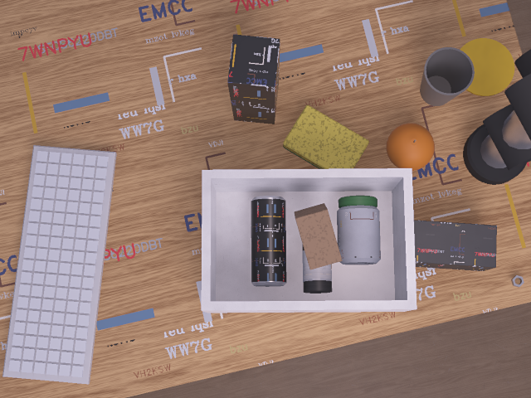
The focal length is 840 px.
depth at the coaster at pixel (489, 66)	1.34 metres
camera-to-cup at pixel (445, 75) distance	1.33 metres
point-to-point distance the can at pixel (268, 241)–the cup at pixel (445, 75)	0.39 metres
the jar at pixel (358, 230) z distance from camera	1.24 metres
